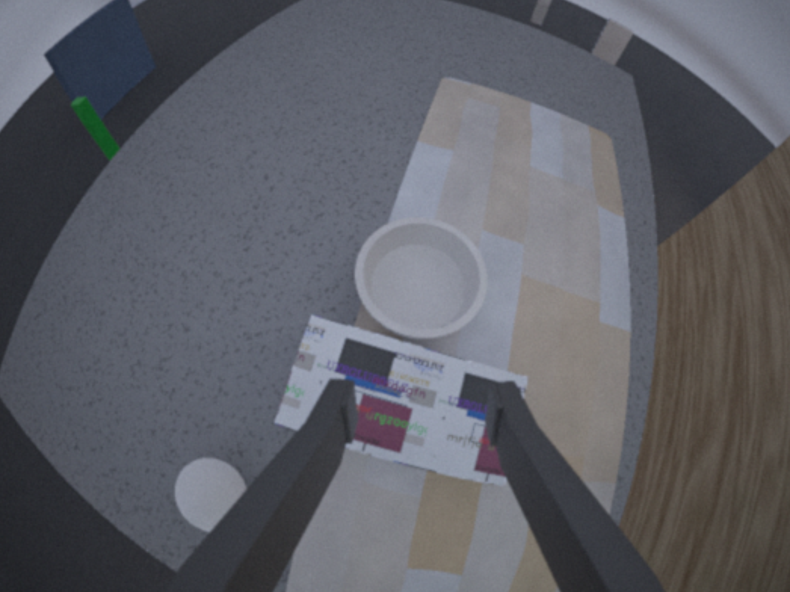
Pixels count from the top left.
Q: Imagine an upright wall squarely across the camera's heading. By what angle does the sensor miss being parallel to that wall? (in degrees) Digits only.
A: 68
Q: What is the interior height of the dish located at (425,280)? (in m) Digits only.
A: 0.02
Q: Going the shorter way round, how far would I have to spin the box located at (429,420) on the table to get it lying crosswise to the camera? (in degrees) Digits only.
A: 16
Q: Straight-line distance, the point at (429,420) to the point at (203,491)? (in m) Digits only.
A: 0.12
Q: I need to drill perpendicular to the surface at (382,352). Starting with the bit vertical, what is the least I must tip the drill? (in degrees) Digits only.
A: 0
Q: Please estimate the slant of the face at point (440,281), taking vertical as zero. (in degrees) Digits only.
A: 90
